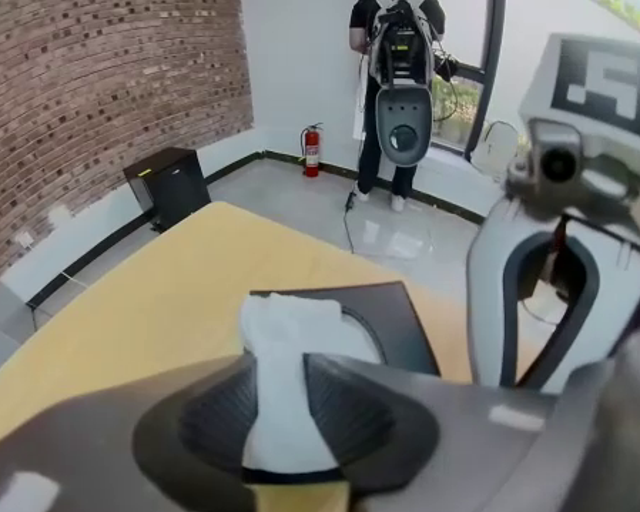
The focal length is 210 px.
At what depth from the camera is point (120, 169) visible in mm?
1031

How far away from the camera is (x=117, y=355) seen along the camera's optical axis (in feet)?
0.487

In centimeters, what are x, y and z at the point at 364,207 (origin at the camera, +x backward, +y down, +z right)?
(-163.6, -36.7, 34.3)

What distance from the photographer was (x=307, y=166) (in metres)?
1.827

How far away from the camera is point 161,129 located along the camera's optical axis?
1.177 metres

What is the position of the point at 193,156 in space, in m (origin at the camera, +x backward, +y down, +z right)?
(-1.149, -0.654, -0.803)

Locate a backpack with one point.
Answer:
(395, 39)

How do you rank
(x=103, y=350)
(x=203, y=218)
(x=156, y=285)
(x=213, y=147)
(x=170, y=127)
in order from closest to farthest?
(x=103, y=350) < (x=156, y=285) < (x=203, y=218) < (x=170, y=127) < (x=213, y=147)

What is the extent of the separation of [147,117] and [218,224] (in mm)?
1580

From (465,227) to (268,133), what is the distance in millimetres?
2007

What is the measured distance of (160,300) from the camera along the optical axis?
0.202 m

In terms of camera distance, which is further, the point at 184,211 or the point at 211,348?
the point at 184,211

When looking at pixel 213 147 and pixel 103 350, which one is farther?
pixel 213 147

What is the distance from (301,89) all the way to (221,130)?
2.689 feet

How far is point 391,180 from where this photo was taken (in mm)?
1759

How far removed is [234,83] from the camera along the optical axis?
1.527 m

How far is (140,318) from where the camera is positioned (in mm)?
181

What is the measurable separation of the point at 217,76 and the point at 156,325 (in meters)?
2.101
